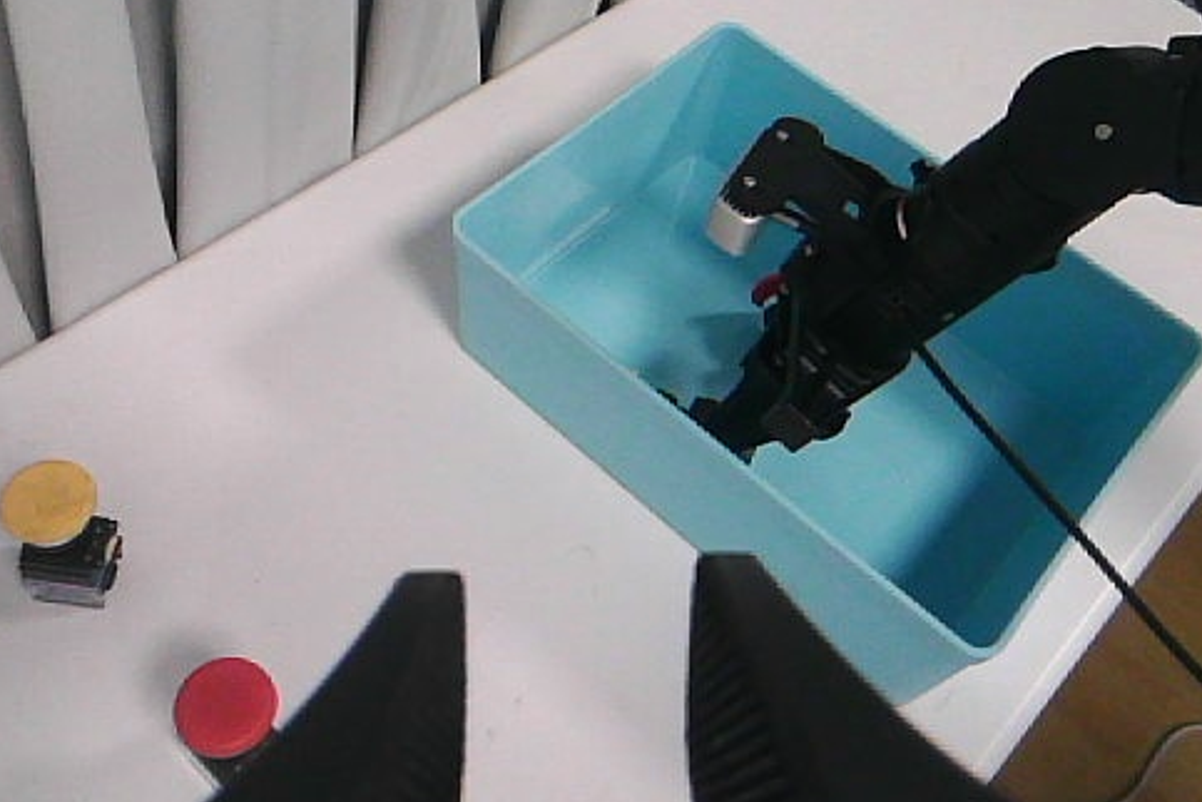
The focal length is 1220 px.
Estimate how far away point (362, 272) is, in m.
0.700
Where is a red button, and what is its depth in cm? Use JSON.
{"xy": [225, 706], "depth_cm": 47.7}
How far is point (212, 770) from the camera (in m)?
0.505
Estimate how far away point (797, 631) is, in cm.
10.4
